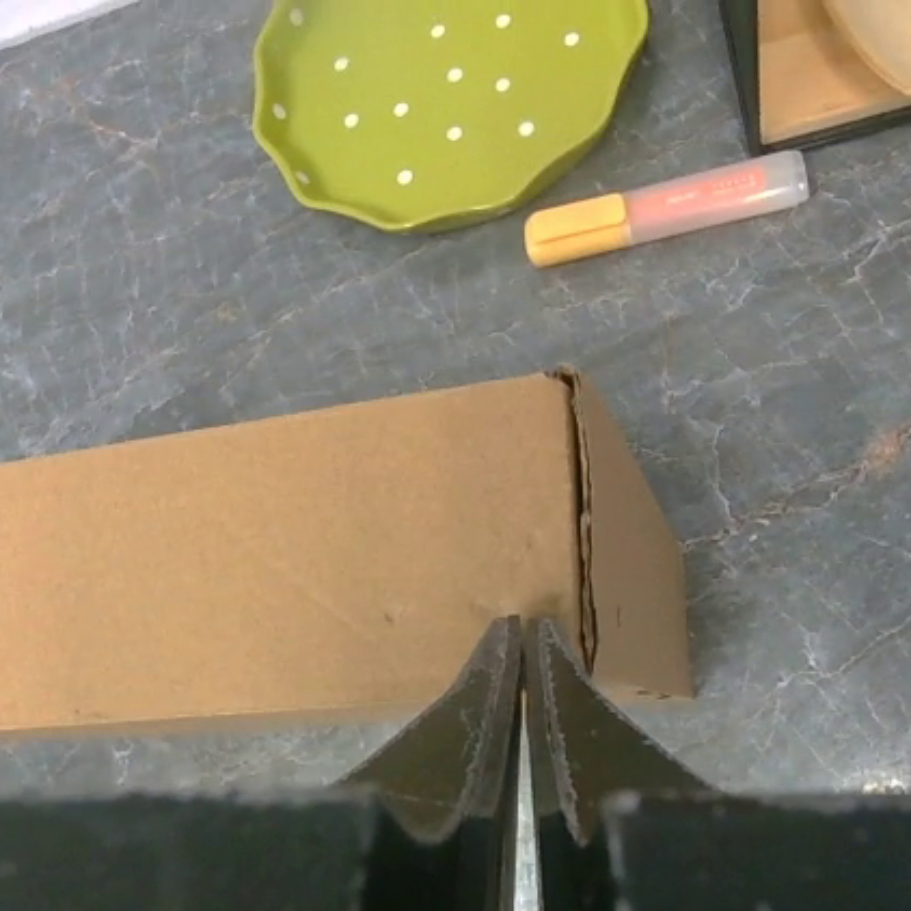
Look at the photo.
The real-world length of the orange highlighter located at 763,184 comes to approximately 5 inches.
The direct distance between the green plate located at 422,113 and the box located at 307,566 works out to 12 inches.
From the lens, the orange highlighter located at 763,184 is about 13 inches away.
